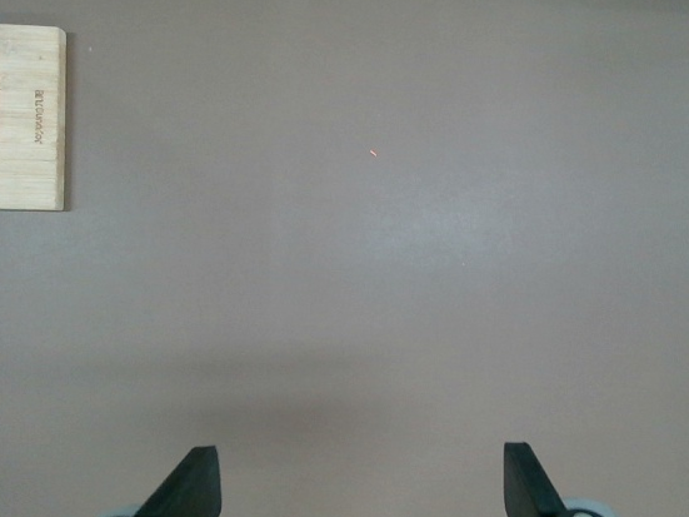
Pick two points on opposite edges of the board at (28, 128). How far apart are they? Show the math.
Real span ≈ 23.8 cm
Opposite edges: (28, 26), (28, 209)
Apparent span = 209 - 26 = 183 px
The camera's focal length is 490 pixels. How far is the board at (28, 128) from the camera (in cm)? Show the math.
Distance from the camera = focal length * real span / apparent span = 490 * 23.8 / 183 = 63.7 cm
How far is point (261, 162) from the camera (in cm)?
65.6
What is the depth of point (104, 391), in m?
0.649
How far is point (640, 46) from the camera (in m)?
0.676
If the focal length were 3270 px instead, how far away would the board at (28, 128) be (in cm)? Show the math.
Distance from the camera = focal length * real span / apparent span = 3270 * 23.8 / 183 = 425.3 cm
